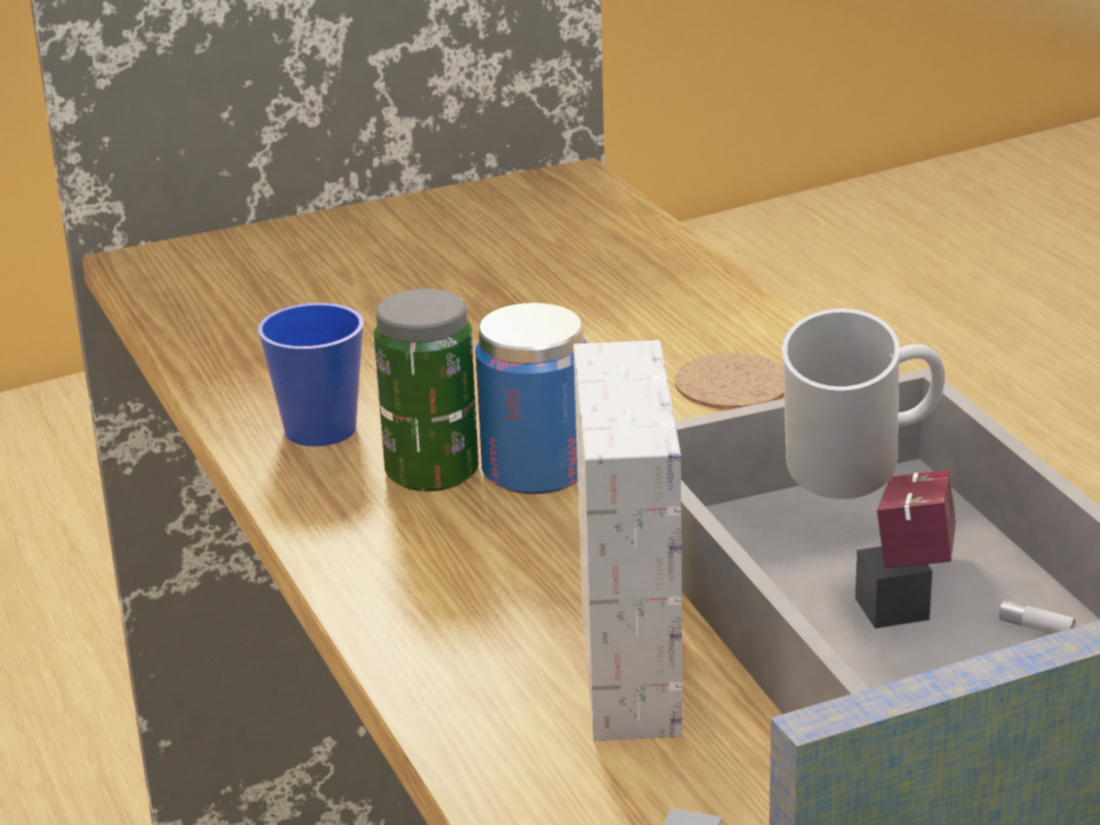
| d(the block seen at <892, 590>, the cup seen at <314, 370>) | 51 centimeters |
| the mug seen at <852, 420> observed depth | 152 centimeters |
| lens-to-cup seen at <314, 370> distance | 174 centimeters |
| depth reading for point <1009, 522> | 161 centimeters |
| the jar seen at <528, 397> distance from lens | 165 centimeters |
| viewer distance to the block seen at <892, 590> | 150 centimeters |
